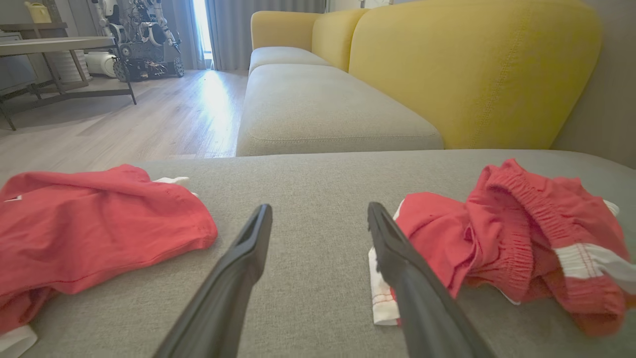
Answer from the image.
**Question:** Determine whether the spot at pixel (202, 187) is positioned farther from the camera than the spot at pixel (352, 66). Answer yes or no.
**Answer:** No

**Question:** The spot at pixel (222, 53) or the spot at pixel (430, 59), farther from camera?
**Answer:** spot at pixel (222, 53)

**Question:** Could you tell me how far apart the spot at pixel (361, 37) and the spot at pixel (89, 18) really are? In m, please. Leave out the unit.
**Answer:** 3.3

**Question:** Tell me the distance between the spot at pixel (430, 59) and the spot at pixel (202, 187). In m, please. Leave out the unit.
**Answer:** 0.8

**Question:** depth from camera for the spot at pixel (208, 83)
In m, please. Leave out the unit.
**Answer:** 2.6

